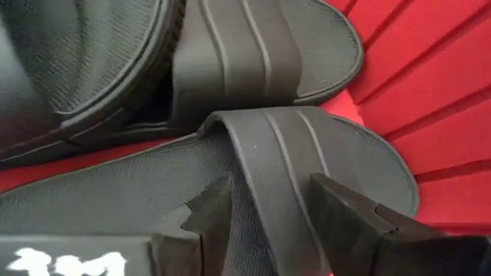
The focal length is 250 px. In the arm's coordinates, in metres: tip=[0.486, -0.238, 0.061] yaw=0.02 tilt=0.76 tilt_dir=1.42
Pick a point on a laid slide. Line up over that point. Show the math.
Laid slide: at (270, 52)
Going straight down, the gripper lands at: (270, 181)
Offset right in the picture: about 0.002 m
Offset up in the picture: about 0.073 m
Picture right, in the arm's axes = (cos(yaw), sin(yaw)) = (cos(0.02), sin(0.02)) = (1.000, 0.020)
Picture up, in the arm's axes = (-sin(yaw), cos(yaw)) = (-0.020, 1.000)
Move = offset right * picture right + offset up * picture up = 0.002 * (1.000, 0.020) + 0.073 * (-0.020, 1.000) = (0.001, 0.073) m
Goal = tip + move = (0.486, -0.238) + (0.001, 0.073) = (0.487, -0.165) m
Length of the move = sqrt(0.001^2 + 0.073^2) = 0.073 m
Lined up already (within 0.02 m)? 0.073 >= 0.02, so no
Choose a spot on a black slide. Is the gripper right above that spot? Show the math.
Black slide: at (261, 148)
Going straight down, the gripper lands at: (270, 181)
Offset right in the picture: about -0.006 m
Offset up in the picture: about 0.012 m
Picture right, in the arm's axes = (cos(yaw), sin(yaw)) = (cos(0.02), sin(0.02)) = (1.000, 0.020)
Picture up, in the arm's axes = (-sin(yaw), cos(yaw)) = (-0.020, 1.000)
Move = offset right * picture right + offset up * picture up = -0.006 * (1.000, 0.020) + 0.012 * (-0.020, 1.000) = (-0.006, 0.012) m
Goal = tip + move = (0.486, -0.238) + (-0.006, 0.012) = (0.480, -0.226) m
Length of the move = sqrt((-0.006)^2 + 0.012^2) = 0.013 m
Lined up (within 0.02 m)? 0.013 < 0.02, so yes
